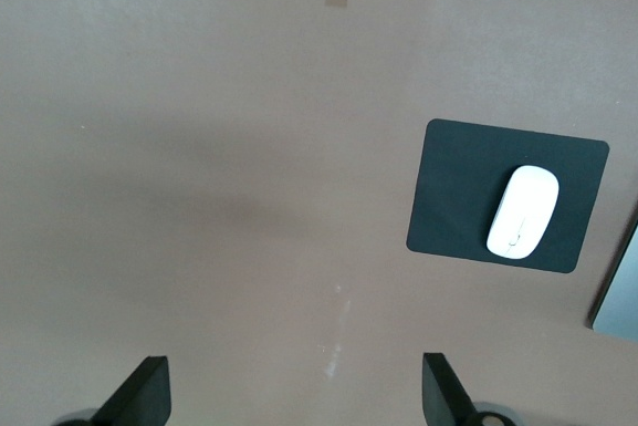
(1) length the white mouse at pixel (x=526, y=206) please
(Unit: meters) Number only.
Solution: 0.110
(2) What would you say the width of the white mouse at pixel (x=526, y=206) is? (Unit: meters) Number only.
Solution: 0.058
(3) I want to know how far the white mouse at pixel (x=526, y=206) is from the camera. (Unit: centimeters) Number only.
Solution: 48.2
